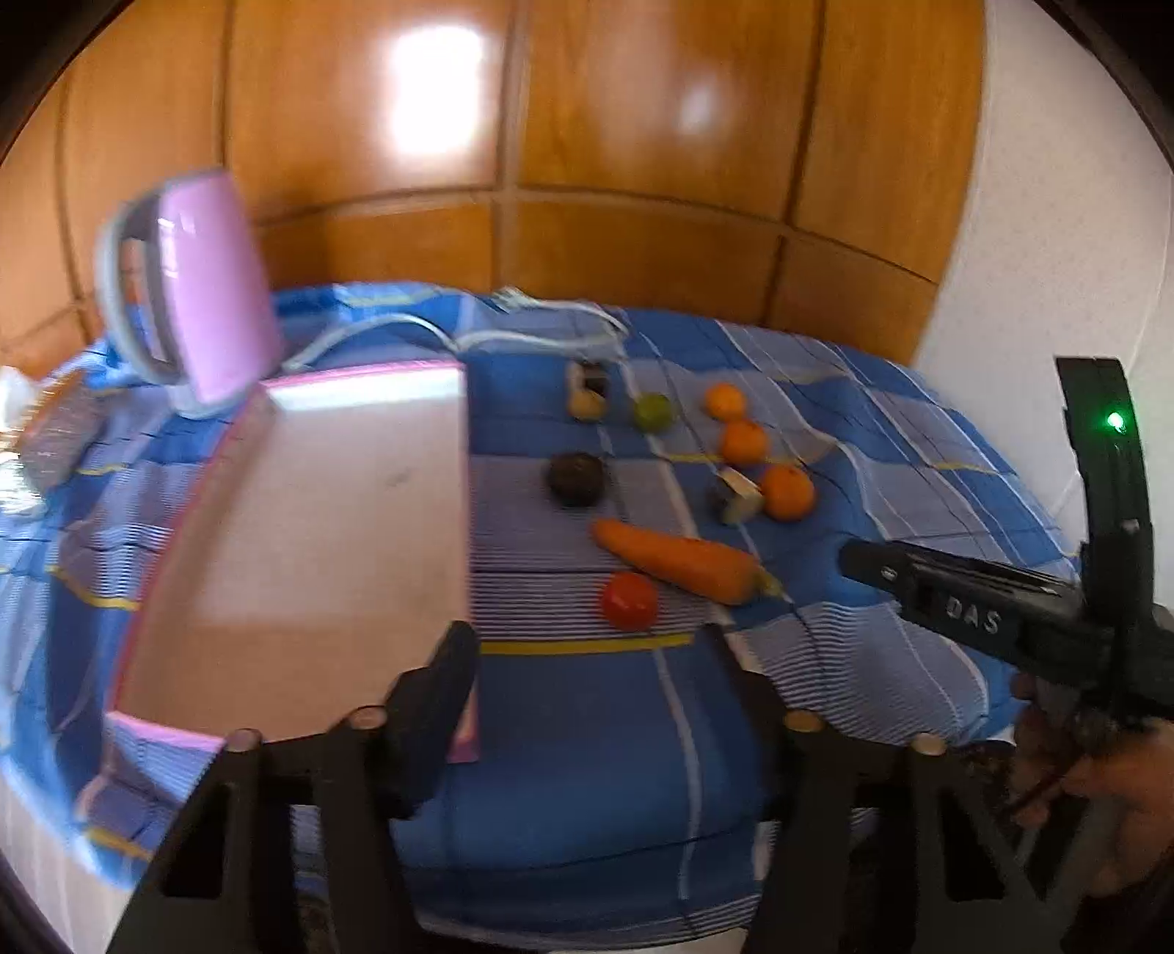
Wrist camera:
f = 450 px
1. From the camera's view, to catch the pink electric kettle before it topples sideways into the red tomato @ 629,594, put the support on its right or left side? Answer in JSON.
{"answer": "right"}
2. If the image were spun a whole turn in its own plane, would the red tomato @ 629,594 lie to the left or right of the pink electric kettle? Answer in JSON.
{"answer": "right"}
3. Would someone who claims the pink shallow tray @ 312,574 lies right of the image centre be mistaken? Answer in JSON.
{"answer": "yes"}
4. If the rule is 'grab the red tomato @ 629,594 unless it is farther from the camera than the pink electric kettle', should the red tomato @ 629,594 be grabbed? Answer in JSON.
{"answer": "yes"}
